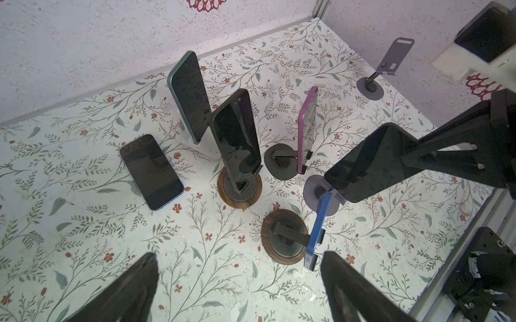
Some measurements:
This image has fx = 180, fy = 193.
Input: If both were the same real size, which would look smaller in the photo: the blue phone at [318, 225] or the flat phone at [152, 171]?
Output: the flat phone
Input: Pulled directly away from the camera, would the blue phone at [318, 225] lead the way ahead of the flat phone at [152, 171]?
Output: no
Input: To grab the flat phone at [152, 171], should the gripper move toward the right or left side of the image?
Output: left
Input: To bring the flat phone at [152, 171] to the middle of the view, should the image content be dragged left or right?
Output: right
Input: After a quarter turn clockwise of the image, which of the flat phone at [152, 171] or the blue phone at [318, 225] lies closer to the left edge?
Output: the blue phone
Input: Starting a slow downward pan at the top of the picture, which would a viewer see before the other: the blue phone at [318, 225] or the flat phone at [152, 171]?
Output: the flat phone
